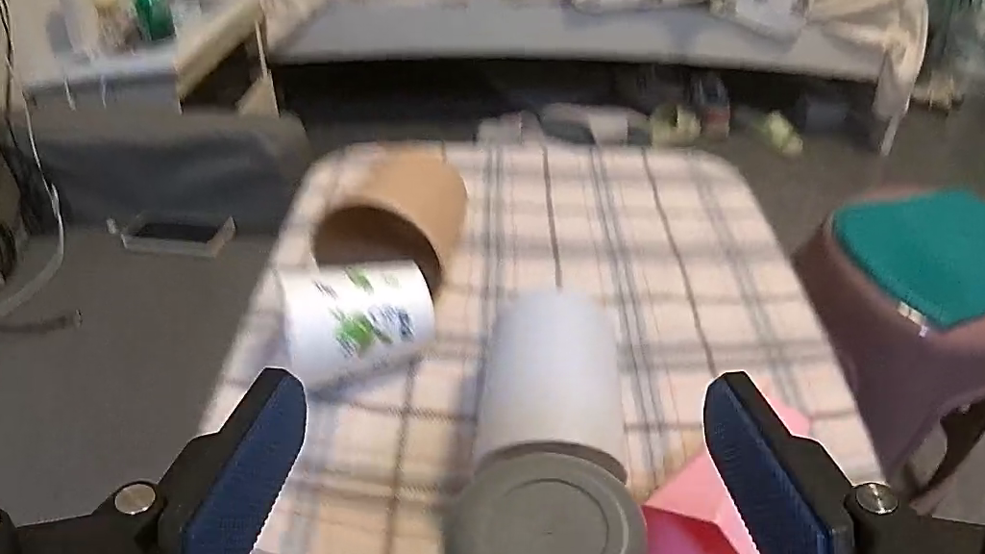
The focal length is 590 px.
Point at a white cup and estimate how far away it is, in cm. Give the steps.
Position in the image: (357, 318)
Edge pixels: (354, 265), (364, 372)
Size in the image = √((364 − 354)² + (372 − 265)²) = 107 px
Actual size ≈ 5.9 cm
Distance from the camera = focal length × actual size / size in the image = 590 × 5.9 / 107 = 32.5 cm
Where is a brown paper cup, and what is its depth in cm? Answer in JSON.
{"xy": [405, 210], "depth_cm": 34.1}
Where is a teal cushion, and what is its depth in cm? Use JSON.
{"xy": [944, 253], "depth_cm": 49.8}
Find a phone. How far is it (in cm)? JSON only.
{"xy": [164, 236], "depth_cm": 74.4}
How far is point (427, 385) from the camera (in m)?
0.34
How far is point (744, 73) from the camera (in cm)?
175.8
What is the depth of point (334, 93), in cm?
166.7
